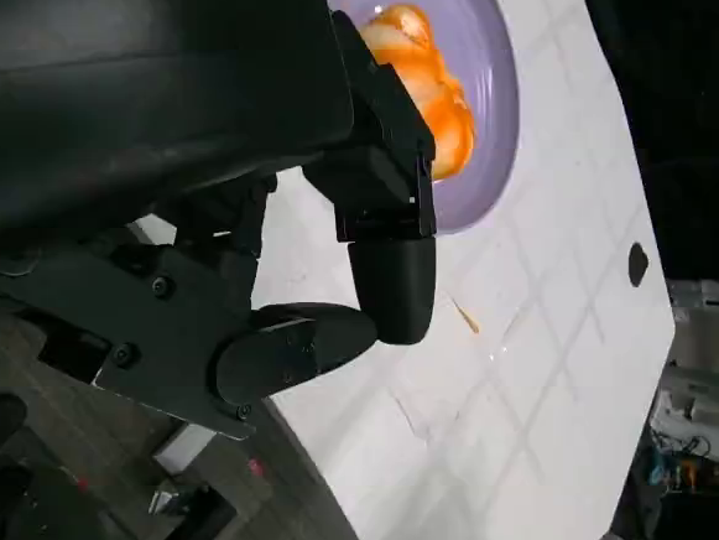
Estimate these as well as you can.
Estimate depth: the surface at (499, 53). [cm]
Roughly 37.9 cm
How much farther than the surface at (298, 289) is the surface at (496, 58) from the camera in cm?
Roughly 9.2 cm
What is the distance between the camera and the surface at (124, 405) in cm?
Roughly 95.3 cm
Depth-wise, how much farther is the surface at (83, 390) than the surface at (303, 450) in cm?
Roughly 61.4 cm
